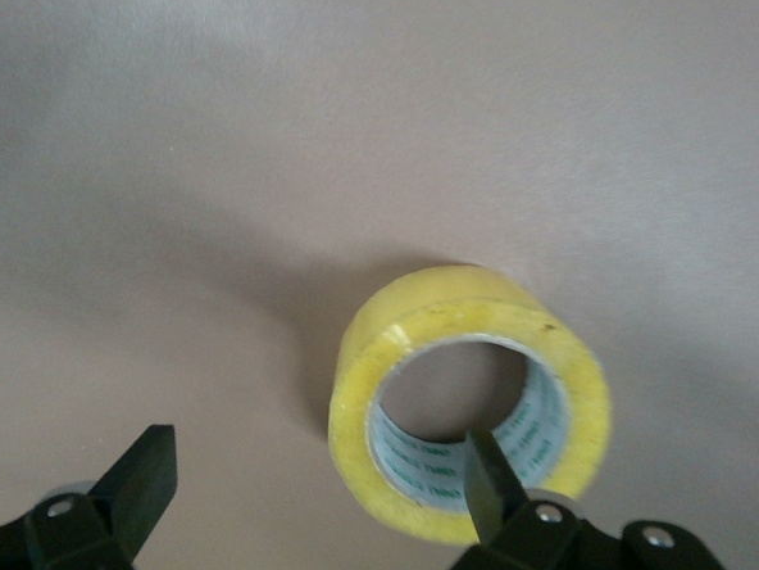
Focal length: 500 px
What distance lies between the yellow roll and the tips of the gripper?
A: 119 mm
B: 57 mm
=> B
